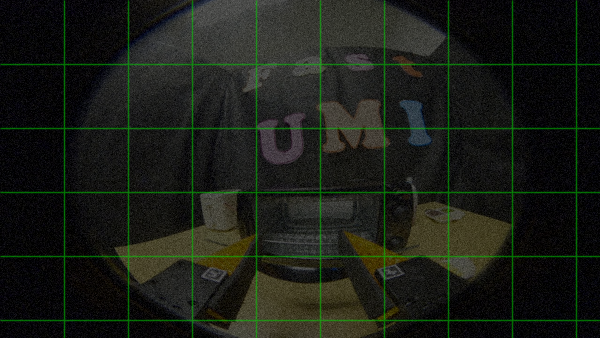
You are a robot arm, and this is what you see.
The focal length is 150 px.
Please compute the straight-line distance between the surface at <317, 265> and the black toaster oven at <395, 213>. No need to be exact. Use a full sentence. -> The surface at <317, 265> and the black toaster oven at <395, 213> sit about 19 cm from each other.
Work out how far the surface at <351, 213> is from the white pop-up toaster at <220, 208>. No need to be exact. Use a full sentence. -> As the crow flies, the surface at <351, 213> to the white pop-up toaster at <220, 208> is 47 cm.
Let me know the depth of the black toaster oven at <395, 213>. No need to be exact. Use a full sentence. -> The scene depth at the black toaster oven at <395, 213> is 23 cm.
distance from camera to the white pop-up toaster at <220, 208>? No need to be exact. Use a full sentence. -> The range from the camera to the white pop-up toaster at <220, 208> is 51 cm.
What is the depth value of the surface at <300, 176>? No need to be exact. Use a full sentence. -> The surface at <300, 176> lies at roughly 79 cm from the camera.
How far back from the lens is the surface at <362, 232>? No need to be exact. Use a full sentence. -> The picture puts the surface at <362, 232> at a depth of 33 cm.
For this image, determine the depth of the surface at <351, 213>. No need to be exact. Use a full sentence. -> The surface at <351, 213> has a depth from the camera of 45 cm.
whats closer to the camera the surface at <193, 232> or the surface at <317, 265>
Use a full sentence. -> Checking the surface at <193, 232> against the surface at <317, 265>, the one with less depth is the surface at <317, 265>.
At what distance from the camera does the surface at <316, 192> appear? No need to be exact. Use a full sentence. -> The surface at <316, 192> has a depth from the camera of 26 cm.
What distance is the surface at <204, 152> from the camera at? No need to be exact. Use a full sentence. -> The scene depth at the surface at <204, 152> is 82 cm.
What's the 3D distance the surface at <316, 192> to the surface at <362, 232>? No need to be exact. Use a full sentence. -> A string stretched from the surface at <316, 192> to the surface at <362, 232> would measure 19 cm.
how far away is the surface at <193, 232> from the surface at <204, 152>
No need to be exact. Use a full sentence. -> Taking depth into account, the surface at <204, 152> and the surface at <193, 232> are 58 cm apart.
